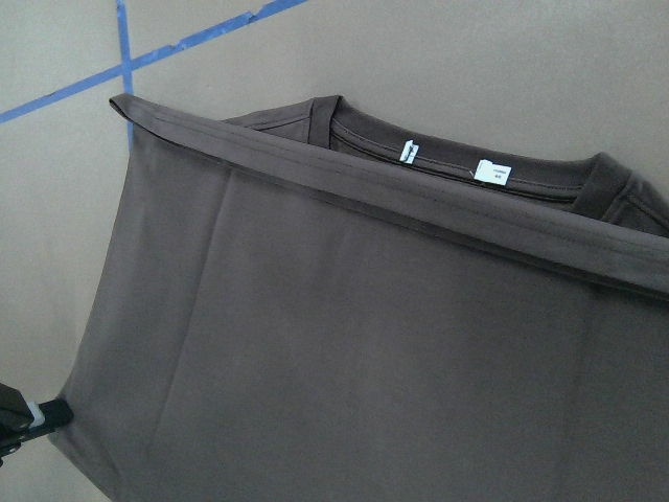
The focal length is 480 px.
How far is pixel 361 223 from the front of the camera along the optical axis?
1.064 feet

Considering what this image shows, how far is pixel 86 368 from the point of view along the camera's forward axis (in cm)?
40.5

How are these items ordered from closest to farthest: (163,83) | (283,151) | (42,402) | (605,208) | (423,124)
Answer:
(605,208), (423,124), (283,151), (163,83), (42,402)

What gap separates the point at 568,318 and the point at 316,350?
0.520 feet

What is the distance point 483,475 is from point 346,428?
0.088 meters

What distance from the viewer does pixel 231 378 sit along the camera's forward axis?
1.156 ft

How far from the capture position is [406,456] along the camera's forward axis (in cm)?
30.4

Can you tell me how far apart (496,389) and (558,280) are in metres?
0.074

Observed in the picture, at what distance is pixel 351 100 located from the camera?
0.334m

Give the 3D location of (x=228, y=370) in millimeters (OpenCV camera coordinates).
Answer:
(-79, 89, 354)

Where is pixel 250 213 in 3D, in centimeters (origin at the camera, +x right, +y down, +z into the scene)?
(-6.3, -2.6, 35.6)

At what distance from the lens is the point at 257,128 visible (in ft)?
1.180

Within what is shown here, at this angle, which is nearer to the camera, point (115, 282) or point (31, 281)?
point (115, 282)

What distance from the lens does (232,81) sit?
370 millimetres

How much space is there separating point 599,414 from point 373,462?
0.137 m

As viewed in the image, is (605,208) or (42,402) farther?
(42,402)

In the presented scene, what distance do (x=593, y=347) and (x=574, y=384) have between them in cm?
2.3

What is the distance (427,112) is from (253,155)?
0.422 feet

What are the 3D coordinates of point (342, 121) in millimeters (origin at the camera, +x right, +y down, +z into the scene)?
(4, -88, 334)

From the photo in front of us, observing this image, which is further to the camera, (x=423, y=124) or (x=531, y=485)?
(x=423, y=124)

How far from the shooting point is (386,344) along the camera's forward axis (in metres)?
0.314

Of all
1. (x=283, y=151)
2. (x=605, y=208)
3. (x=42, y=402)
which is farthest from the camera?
(x=42, y=402)

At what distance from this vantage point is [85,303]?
41.4 cm
